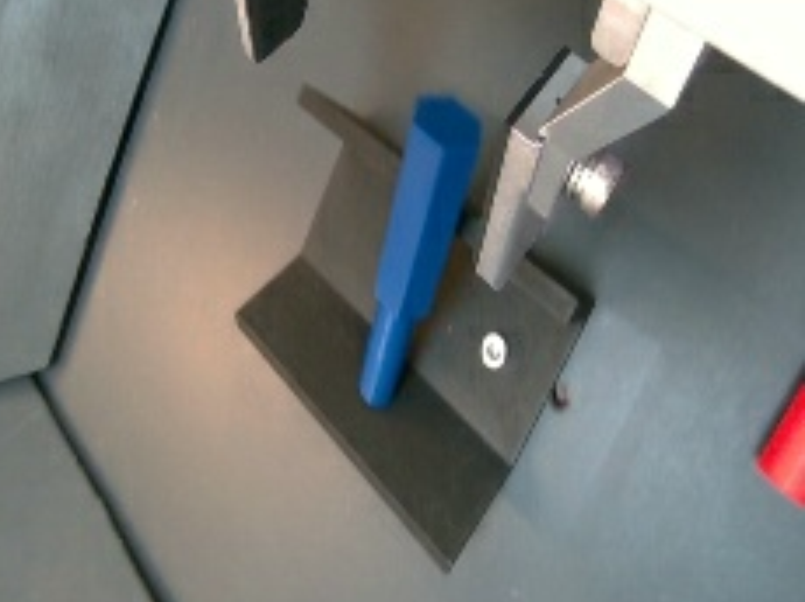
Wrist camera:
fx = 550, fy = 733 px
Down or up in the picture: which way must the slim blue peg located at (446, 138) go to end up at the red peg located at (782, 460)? Down.
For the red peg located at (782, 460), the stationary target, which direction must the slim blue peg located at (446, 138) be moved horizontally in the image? Right.
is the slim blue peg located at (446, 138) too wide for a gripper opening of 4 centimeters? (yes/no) No.
